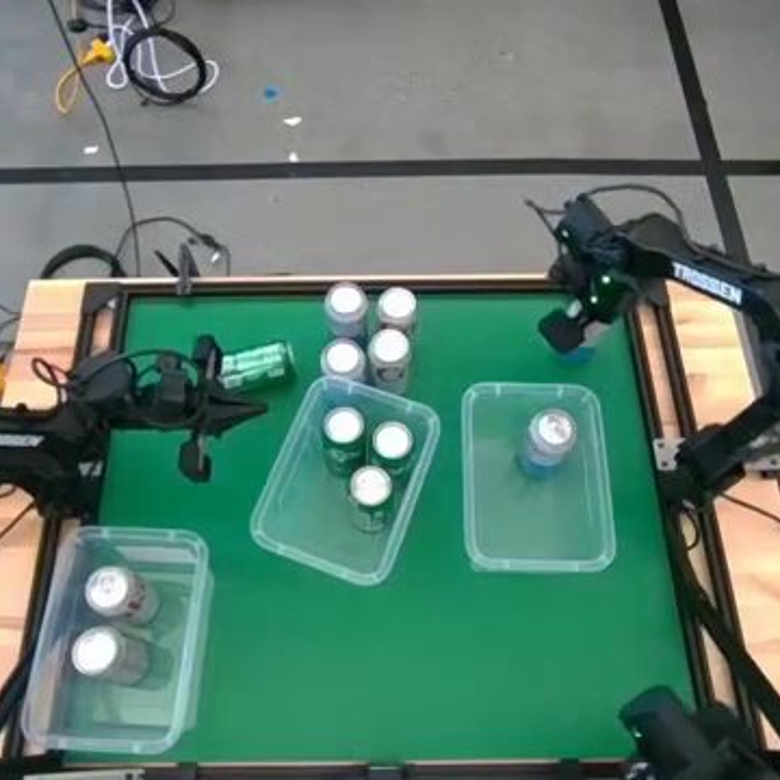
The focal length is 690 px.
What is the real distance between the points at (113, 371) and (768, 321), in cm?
71.6
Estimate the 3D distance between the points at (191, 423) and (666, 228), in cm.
62.5
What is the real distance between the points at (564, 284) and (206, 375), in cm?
51.4
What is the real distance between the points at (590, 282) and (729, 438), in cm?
27.0
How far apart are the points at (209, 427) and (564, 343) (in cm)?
50.1
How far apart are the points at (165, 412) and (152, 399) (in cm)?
3.7
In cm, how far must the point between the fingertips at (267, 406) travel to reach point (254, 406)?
1.7
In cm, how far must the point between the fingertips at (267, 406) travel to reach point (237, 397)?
4.0
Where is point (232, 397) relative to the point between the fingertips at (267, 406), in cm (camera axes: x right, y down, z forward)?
-4.4, -1.1, -0.5
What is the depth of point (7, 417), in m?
0.79
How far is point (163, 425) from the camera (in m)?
0.88
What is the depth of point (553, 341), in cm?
98.6
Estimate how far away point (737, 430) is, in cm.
83.4
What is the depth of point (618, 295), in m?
0.92
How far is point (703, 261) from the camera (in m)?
0.76
